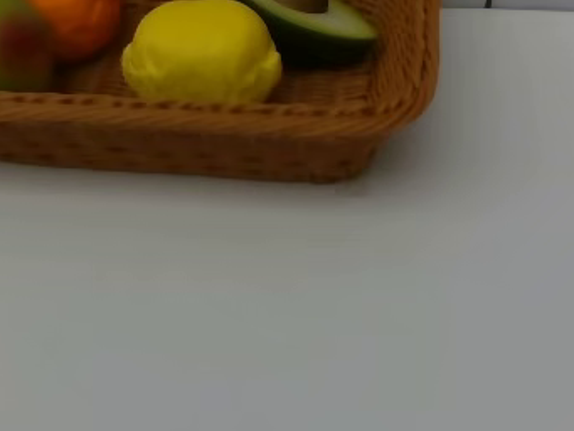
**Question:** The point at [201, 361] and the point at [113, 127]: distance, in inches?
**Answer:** 5.2 inches.

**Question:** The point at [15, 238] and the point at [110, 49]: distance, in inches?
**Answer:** 6.0 inches.

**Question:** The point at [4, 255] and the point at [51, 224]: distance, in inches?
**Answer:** 1.2 inches.

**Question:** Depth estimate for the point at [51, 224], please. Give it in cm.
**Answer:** 53.7 centimeters.

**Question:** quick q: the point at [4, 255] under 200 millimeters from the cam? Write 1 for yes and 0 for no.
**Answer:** 0

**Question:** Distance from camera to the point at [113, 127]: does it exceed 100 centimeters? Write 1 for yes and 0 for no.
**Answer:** 0

